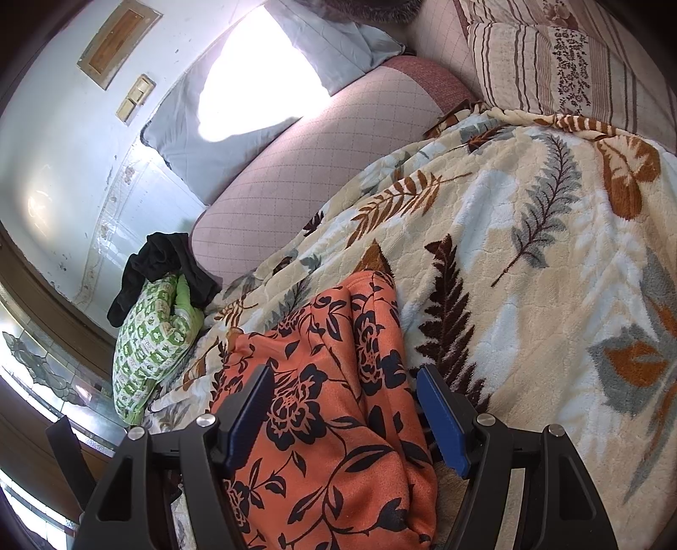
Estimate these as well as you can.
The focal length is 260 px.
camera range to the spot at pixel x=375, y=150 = 16.0 in
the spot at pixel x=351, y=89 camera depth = 15.8 in
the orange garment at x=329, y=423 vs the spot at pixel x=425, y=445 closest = the spot at pixel x=425, y=445
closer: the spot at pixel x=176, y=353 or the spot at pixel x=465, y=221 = the spot at pixel x=465, y=221
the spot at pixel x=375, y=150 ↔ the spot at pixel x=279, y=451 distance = 18.1 in
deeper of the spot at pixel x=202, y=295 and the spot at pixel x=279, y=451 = the spot at pixel x=202, y=295
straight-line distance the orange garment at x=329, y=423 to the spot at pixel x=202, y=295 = 20.8 in
